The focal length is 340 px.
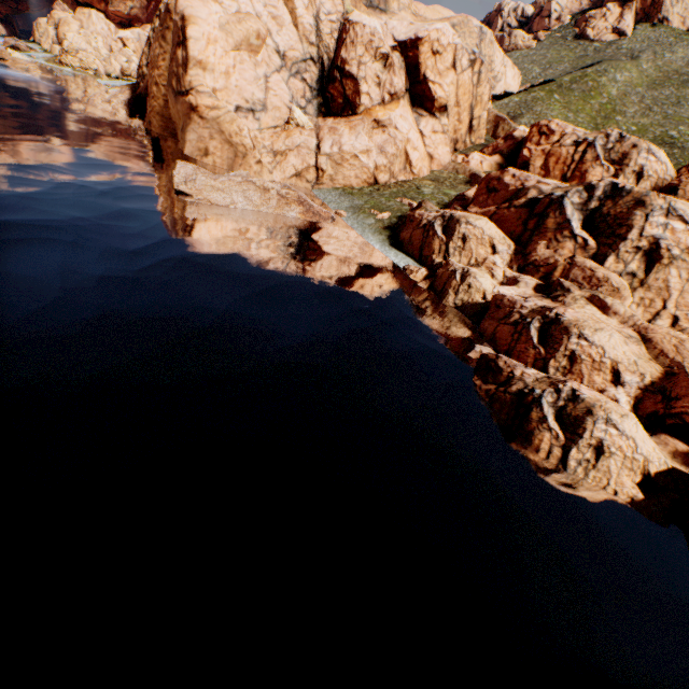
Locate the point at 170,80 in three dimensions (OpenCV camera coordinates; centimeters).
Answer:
(-1858, -2824, 3681)

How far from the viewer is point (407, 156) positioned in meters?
43.3

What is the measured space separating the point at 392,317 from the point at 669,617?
14.2 m

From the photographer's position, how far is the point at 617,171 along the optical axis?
40.0 meters

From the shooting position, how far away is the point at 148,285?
571 inches

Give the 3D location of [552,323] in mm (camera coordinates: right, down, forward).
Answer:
(10214, -1029, 16891)

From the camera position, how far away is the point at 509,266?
78.4ft

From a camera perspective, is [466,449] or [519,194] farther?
[519,194]

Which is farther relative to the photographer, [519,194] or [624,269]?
[519,194]

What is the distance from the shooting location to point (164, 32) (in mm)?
35938

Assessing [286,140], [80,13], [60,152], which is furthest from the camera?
[80,13]

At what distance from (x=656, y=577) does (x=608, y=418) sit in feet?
15.7

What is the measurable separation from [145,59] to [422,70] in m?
43.1

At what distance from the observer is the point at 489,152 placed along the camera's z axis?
51562 mm

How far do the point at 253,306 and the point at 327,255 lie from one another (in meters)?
9.41

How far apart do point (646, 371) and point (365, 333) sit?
1263 cm

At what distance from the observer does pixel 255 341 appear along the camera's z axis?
13461 millimetres

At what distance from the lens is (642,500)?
1182 cm

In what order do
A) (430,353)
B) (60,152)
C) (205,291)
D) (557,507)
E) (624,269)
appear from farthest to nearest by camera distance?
1. (60,152)
2. (624,269)
3. (430,353)
4. (205,291)
5. (557,507)

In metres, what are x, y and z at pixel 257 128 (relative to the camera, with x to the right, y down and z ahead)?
(-10.46, -26.06, 41.59)

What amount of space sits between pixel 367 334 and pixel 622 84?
295 feet

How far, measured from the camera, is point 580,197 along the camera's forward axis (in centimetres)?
2331

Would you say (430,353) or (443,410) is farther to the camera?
(430,353)
